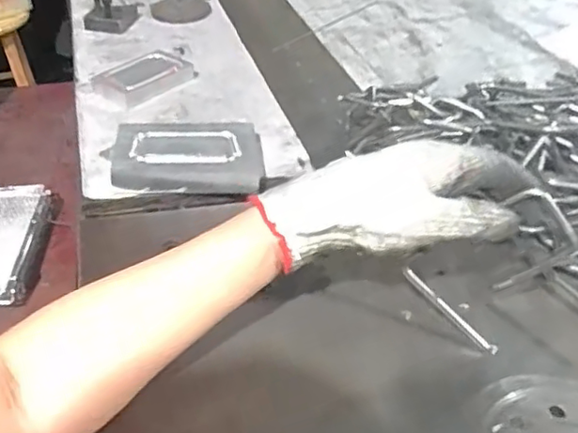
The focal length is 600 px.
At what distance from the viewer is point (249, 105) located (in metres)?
0.736

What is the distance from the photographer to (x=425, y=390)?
43.1 centimetres

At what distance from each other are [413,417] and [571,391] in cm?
10.7

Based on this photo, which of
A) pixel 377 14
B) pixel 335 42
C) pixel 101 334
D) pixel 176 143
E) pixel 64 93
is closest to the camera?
pixel 101 334

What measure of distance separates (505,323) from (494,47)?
1.644ft

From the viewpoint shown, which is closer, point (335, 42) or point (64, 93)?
point (335, 42)

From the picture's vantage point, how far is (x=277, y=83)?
81.2 cm

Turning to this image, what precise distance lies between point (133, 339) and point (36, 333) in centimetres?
6.4

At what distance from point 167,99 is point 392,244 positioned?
42.4 cm

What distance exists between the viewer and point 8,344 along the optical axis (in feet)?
1.161

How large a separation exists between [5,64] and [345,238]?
1666 millimetres

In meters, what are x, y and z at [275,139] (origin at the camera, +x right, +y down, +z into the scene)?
(-0.018, -0.084, 0.668)

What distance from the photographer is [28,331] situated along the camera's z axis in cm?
36.2

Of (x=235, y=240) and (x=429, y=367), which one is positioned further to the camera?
(x=429, y=367)

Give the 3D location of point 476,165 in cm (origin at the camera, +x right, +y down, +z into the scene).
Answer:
(10.9, -3.0, 39.6)

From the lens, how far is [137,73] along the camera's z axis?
72.8cm

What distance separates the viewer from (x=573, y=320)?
490mm

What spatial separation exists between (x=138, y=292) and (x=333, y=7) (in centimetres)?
71.5

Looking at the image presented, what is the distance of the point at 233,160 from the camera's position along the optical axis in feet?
1.926

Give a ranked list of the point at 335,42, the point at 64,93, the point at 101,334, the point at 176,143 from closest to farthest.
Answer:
1. the point at 101,334
2. the point at 176,143
3. the point at 335,42
4. the point at 64,93

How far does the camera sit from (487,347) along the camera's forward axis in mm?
467

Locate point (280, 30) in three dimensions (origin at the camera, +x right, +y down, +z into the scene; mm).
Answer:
(-18, -281, 928)
